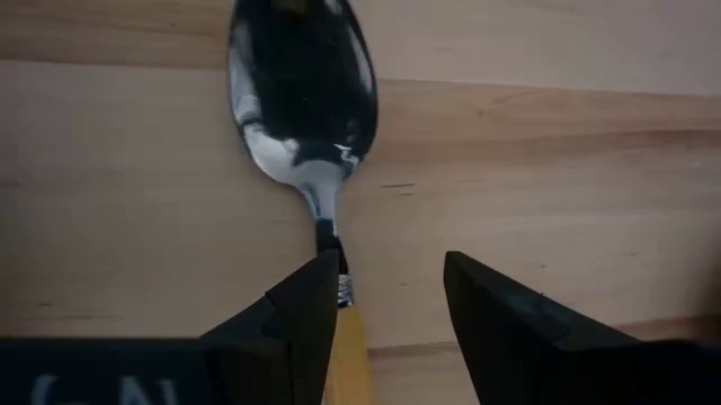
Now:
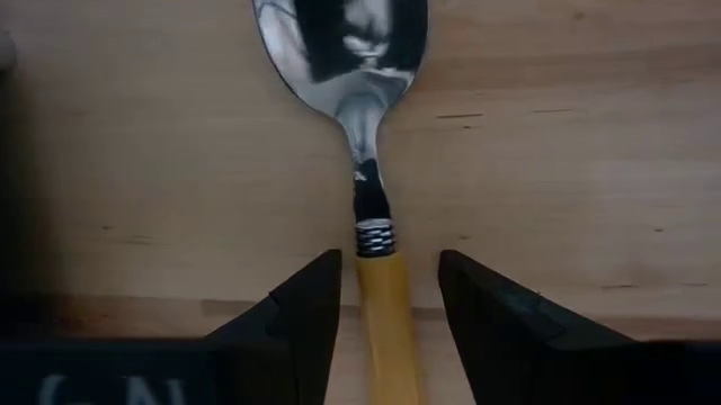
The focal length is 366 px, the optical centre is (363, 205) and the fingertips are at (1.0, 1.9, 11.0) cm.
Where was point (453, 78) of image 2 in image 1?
[392, 156]
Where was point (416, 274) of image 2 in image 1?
[368, 320]
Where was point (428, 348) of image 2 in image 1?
[381, 383]
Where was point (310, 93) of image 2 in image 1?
[274, 171]
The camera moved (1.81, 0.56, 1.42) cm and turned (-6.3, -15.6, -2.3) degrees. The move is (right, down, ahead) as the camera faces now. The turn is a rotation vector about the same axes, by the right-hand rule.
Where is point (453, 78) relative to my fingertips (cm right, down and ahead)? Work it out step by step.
In image 1: (392, 156)
Lens distortion: small
Without the rotation = (392, 156) rotated by (6.3, 15.6, 2.3) degrees = (502, 113)
Shift in x = 502 − 453 = 49 px
Pixels from centre = 502 − 363 = 139 px
Depth = (focal length × move right − pixels from centre × move ahead) ÷ shift = (366 × 1.81 − 139 × 1.42) ÷ 49 = (662.46 − 197.38) ÷ 49 = 465.08 ÷ 49 = 9.5 cm
Right of the camera = (x − centre x) × depth ÷ focal length = (453 − 363) × 9.5 ÷ 366 = 2.3 cm
Down from the camera = (y − centre y) × depth ÷ focal length = (78 − 205) × 9.5 ÷ 366 = -3.3 cm
From the fingertips = (right, down, depth) − fingertips = (2.3, -3.3, 9.5) − (1.0, 1.9, 11.0) = (1.3, -5.2, -1.5) cm
Between the fingers? no
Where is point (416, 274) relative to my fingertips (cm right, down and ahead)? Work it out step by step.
In image 1: (368, 320)
Lens distortion: small
Without the rotation = (368, 320) rotated by (6.3, 15.6, 2.3) degrees = (465, 283)
Shift in x = 465 − 416 = 49 px
Pixels from centre = 465 − 363 = 102 px
Depth = (focal length × move right − pixels from centre × move ahead) ÷ shift = (366 × 1.81 − 102 × 1.42) ÷ 49 = (662.46 − 144.84) ÷ 49 = 517.62 ÷ 49 = 10.6 cm
Right of the camera = (x − centre x) × depth ÷ focal length = (416 − 363) × 10.6 ÷ 366 = 1.5 cm
Down from the camera = (y − centre y) × depth ÷ focal length = (274 − 205) × 10.6 ÷ 366 = 2.0 cm
From the fingertips = (right, down, depth) − fingertips = (1.5, 2.0, 10.6) − (1.0, 1.9, 11.0) = (0.5, 0.1, -0.4) cm
Between the fingers? yes
